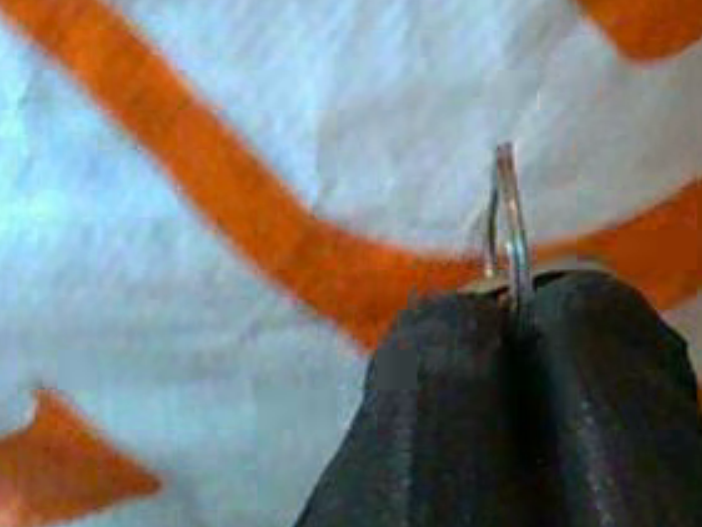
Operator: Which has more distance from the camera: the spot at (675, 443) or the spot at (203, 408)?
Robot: the spot at (203, 408)
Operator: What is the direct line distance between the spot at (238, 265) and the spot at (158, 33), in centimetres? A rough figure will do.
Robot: about 5 cm
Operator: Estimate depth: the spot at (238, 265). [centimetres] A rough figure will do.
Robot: about 22 cm
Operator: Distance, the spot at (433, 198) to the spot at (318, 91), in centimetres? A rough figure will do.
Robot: about 3 cm
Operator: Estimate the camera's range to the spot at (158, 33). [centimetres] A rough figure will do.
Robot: about 19 cm
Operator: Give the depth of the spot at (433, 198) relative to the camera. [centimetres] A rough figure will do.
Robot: about 21 cm
